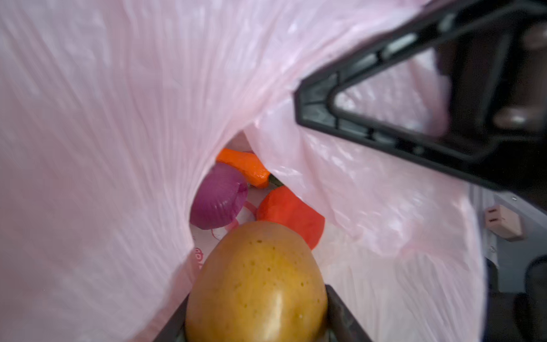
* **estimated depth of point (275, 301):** 2.6 inches
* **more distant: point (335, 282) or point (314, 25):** point (335, 282)
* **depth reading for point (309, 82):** 2.6 inches
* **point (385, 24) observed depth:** 2.5 inches
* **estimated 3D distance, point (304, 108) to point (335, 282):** 9.5 inches
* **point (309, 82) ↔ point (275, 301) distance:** 2.6 inches
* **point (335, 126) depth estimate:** 3.0 inches
